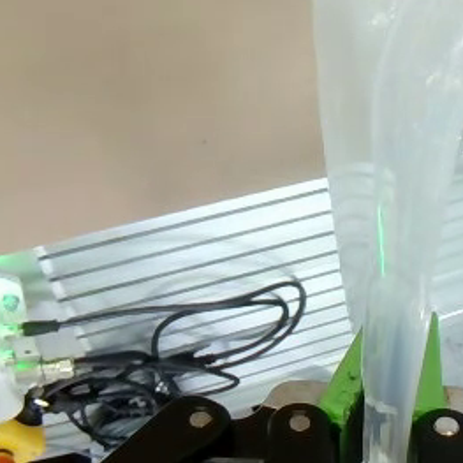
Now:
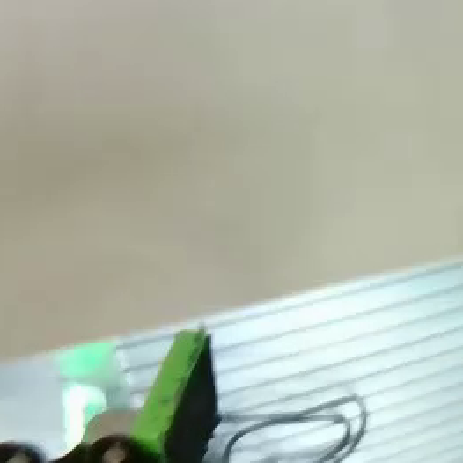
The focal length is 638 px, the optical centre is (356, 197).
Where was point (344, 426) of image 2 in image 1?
[281, 309]
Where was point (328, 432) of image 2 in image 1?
[264, 314]
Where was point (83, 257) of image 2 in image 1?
out of view
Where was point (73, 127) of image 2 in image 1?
out of view
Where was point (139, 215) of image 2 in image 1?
[25, 121]
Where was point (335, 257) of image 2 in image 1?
[260, 161]
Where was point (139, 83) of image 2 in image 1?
out of view
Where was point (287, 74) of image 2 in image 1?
out of view
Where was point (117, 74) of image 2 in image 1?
out of view
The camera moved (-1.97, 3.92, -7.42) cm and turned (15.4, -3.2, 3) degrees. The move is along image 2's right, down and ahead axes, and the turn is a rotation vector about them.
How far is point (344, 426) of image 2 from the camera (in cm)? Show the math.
In image 1: (281, 309)
Lens distortion: too large to triangulate
Depth ≈ 71.4 cm
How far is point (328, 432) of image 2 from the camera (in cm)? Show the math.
In image 1: (264, 314)
Lens distortion: too large to triangulate
Depth ≈ 70.7 cm
